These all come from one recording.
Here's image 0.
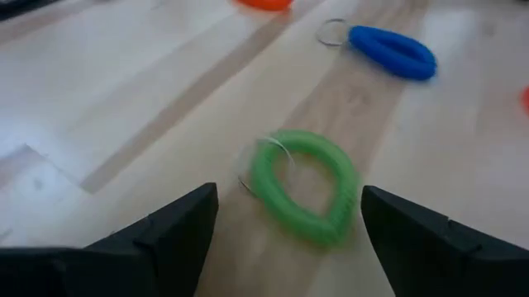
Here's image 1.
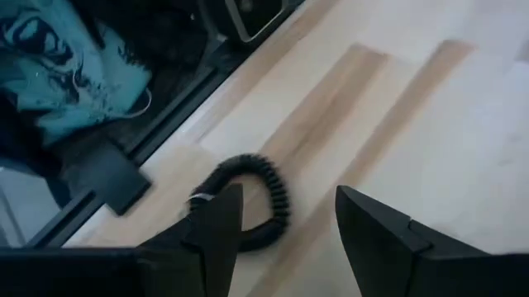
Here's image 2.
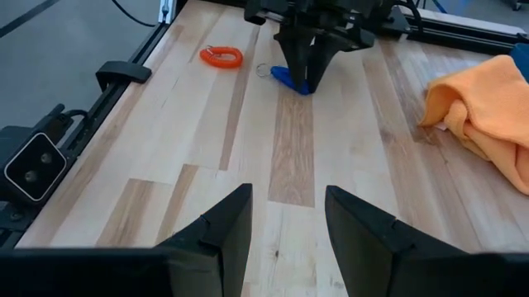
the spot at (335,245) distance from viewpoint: 9.3 cm
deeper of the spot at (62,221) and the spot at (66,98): The spot at (66,98)
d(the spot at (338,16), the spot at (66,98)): 159.6 cm
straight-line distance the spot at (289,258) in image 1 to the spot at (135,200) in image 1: 9.2 cm
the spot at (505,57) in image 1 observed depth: 14.0 cm
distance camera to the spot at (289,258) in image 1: 12.0 cm
